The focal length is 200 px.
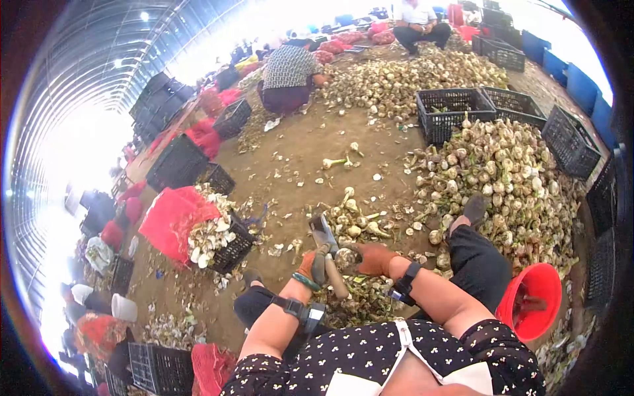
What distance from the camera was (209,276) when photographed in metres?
0.992

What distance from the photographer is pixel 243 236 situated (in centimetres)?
98.7

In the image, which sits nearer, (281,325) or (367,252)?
(281,325)

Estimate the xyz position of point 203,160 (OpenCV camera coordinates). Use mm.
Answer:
(-855, -255, 1323)

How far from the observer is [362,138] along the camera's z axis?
1201 millimetres

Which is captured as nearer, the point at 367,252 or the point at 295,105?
the point at 367,252

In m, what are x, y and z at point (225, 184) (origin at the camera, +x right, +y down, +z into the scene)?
(-0.659, -0.075, 1.333)

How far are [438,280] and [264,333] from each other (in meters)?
0.334

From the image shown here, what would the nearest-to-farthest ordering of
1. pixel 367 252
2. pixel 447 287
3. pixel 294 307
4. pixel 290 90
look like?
pixel 447 287
pixel 294 307
pixel 367 252
pixel 290 90

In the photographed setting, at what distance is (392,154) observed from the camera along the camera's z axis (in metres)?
1.058

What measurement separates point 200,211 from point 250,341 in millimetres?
703

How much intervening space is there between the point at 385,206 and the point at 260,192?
0.771 meters

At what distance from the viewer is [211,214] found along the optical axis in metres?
0.820

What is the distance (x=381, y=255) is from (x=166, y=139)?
3.996 metres

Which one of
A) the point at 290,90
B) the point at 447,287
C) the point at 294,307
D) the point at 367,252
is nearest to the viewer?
the point at 447,287

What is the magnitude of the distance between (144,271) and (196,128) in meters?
1.665

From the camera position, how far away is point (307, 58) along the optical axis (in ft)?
4.371

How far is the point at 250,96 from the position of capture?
2.436 metres

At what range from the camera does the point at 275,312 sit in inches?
13.47

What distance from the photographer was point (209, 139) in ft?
5.871

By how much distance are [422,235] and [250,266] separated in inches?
32.65

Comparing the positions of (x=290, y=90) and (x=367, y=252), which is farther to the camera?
(x=290, y=90)

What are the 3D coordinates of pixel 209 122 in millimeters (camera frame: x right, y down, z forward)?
(-1238, -833, 1960)
